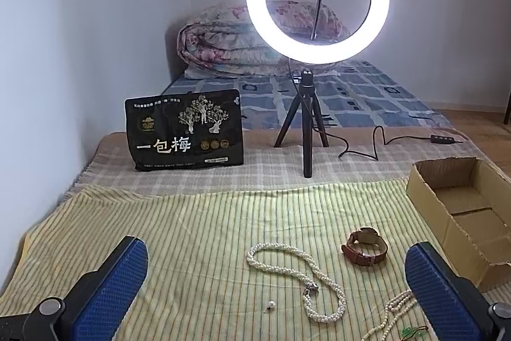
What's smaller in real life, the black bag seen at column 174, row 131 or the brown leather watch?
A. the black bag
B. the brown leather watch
B. the brown leather watch
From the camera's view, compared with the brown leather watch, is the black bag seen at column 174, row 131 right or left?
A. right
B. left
B. left
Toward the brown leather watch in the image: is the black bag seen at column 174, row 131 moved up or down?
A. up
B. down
B. down
